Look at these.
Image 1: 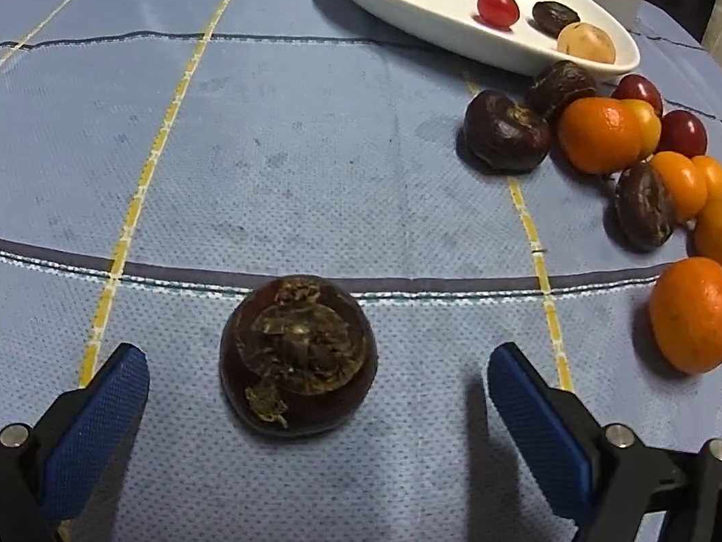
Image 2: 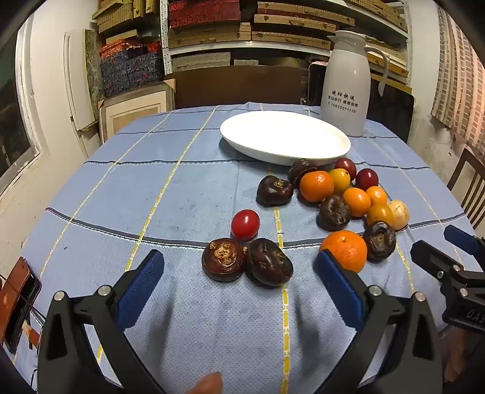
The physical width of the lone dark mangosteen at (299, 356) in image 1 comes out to 41 mm.
